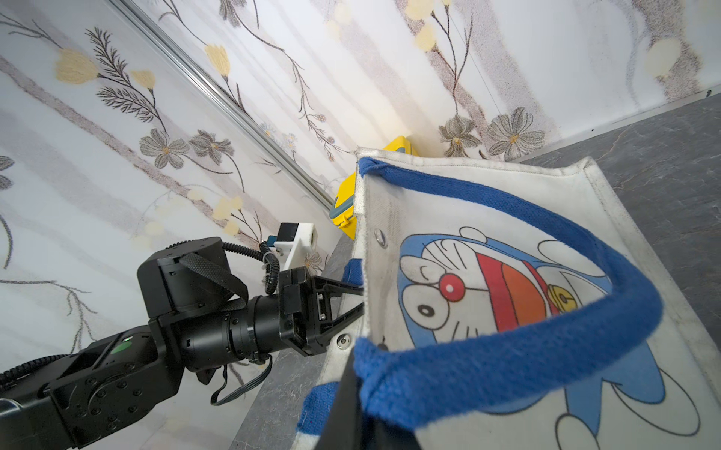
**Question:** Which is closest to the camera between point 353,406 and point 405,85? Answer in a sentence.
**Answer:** Point 353,406 is closer.

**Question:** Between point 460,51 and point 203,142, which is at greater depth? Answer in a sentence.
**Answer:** Point 203,142 sits farther back.

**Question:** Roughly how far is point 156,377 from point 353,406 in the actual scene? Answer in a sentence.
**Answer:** It's about 23.8 centimetres.

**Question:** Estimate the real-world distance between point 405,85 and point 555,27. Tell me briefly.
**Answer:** Close to 24.9 centimetres.

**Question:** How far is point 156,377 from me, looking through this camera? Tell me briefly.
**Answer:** Looks like 21.4 centimetres.

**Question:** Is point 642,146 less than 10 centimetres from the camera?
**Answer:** no

